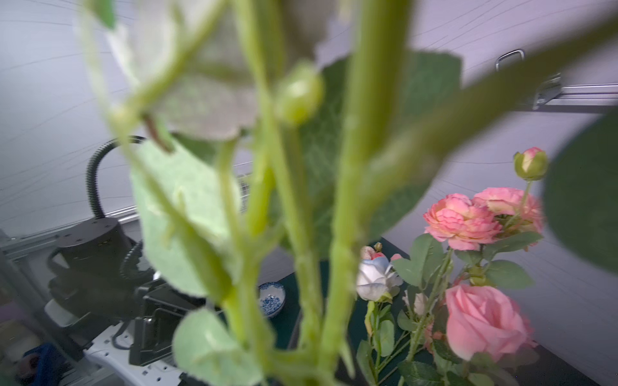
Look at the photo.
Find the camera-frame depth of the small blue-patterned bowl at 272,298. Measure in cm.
It's 74.7 centimeters away.
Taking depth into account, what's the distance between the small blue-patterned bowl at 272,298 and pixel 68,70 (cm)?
76.0 centimeters
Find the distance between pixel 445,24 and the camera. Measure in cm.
Approximately 59.7 centimeters.
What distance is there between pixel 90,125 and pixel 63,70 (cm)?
Looks like 10.8 centimeters.
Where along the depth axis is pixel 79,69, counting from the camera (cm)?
47.5 centimeters from the camera.
